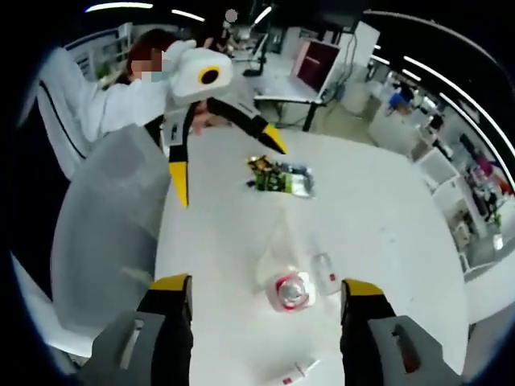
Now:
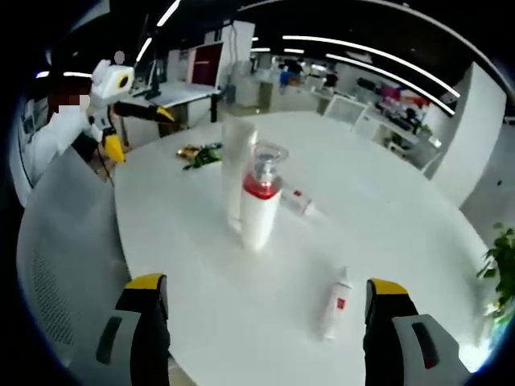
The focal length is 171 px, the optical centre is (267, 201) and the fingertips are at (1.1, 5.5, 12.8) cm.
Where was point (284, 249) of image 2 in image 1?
[285, 321]
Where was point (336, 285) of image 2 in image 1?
[295, 369]
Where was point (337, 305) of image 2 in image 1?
[282, 381]
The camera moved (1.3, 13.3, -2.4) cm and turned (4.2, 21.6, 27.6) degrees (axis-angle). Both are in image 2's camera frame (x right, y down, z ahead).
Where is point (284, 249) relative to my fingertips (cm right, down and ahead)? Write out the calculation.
Match in image 1: (285, 321)
Lens distortion: too large to triangulate
Depth by eye ≈ 27.3 cm
Right of the camera ≈ 2.7 cm
Down from the camera ≈ 8.0 cm
From the fingertips = (right, down, depth) - fingertips = (2.7, 8.0, 27.3) - (1.1, 5.5, 12.8) = (1.6, 2.5, 14.5) cm
Would the fingertips close on that exact spot? no
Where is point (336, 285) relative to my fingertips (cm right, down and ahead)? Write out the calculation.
Match in image 1: (295, 369)
Lens distortion: too large to triangulate
Depth by eye ≈ 21.0 cm
Right of the camera ≈ 9.9 cm
Down from the camera ≈ 12.2 cm
From the fingertips = (right, down, depth) - fingertips = (9.9, 12.2, 21.0) - (1.1, 5.5, 12.8) = (8.8, 6.7, 8.2) cm
Would the fingertips close on that exact spot? no
